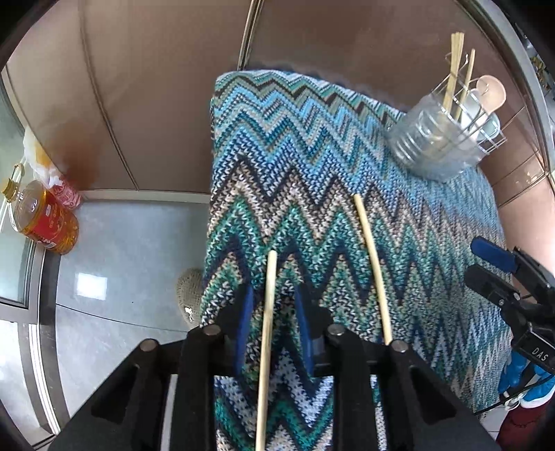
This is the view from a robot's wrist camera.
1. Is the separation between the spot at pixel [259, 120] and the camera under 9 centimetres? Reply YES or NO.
NO
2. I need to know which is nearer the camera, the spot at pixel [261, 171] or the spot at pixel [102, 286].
The spot at pixel [261, 171]
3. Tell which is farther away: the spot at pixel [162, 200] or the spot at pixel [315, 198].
The spot at pixel [162, 200]
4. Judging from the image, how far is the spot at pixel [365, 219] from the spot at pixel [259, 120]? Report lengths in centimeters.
12.4 centimetres
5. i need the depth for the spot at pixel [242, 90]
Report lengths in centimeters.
18.6 centimetres
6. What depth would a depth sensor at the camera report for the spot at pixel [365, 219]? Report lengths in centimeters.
16.4 centimetres
